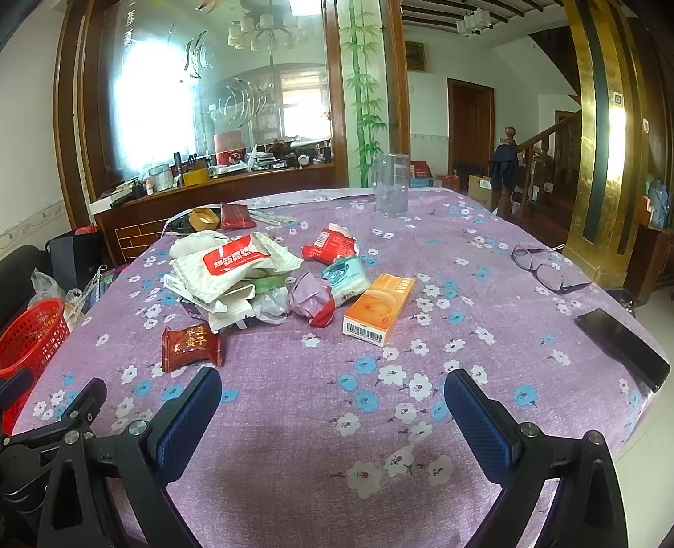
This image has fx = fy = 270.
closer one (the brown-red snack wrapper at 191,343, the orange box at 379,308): The brown-red snack wrapper
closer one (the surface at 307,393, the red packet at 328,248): The surface at 307,393
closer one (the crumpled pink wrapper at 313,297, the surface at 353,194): The crumpled pink wrapper at 313,297
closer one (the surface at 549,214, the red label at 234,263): The red label at 234,263
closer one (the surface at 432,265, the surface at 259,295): The surface at 259,295
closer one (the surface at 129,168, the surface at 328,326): The surface at 328,326
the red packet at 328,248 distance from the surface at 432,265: 0.17 meters
